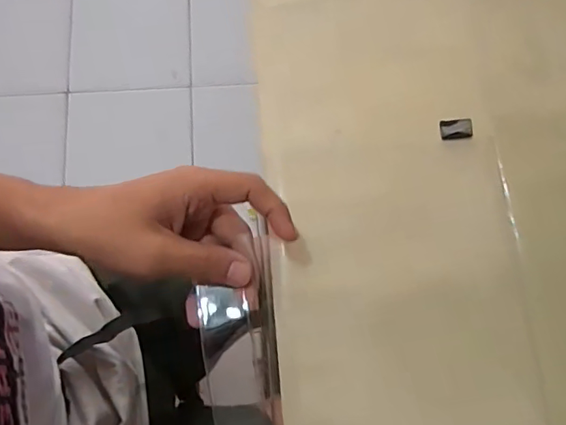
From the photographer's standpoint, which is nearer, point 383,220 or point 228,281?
point 228,281

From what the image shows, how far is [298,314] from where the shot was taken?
345mm

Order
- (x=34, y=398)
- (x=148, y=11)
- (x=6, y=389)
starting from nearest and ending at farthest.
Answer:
(x=6, y=389)
(x=34, y=398)
(x=148, y=11)

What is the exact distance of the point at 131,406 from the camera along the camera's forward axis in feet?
1.671

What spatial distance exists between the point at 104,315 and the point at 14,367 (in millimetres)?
232

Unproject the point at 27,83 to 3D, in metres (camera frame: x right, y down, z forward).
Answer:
(-0.814, -0.410, 1.622)

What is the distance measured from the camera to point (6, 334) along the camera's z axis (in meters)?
0.312

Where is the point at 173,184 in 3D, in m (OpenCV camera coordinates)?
(-0.065, -0.017, 0.303)

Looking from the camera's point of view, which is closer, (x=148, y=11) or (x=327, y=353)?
(x=327, y=353)

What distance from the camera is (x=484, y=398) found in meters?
0.335

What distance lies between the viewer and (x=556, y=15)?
403 millimetres

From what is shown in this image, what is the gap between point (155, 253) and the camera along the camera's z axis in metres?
0.296

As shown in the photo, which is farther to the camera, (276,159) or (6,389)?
(276,159)

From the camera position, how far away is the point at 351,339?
1.137 feet

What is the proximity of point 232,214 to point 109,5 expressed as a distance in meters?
1.400

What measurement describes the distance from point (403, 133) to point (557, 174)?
4.47 inches

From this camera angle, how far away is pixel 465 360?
0.340 metres

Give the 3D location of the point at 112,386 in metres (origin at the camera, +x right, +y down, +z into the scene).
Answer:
(-0.168, 0.172, 0.501)

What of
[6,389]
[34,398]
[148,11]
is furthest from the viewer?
[148,11]

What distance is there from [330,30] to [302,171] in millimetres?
116

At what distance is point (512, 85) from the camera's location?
0.384 metres

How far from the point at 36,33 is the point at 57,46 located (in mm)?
65

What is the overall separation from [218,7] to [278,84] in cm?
115.6
